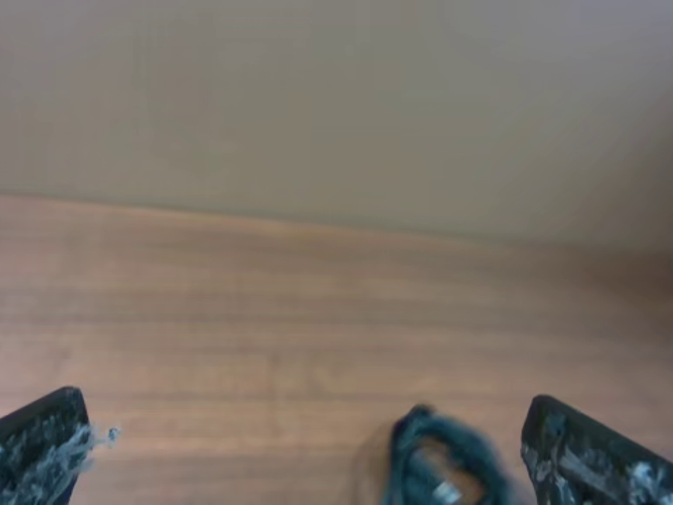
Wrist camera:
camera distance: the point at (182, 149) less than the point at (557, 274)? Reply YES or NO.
YES
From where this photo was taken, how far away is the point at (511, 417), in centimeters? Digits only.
39.8
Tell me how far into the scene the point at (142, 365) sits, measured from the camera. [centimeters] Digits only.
35.5
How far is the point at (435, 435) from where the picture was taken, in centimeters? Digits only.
34.7
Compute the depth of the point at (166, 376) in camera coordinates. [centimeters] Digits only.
35.0
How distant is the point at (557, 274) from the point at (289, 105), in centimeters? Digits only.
45.8
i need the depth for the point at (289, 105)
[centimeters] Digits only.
58.1
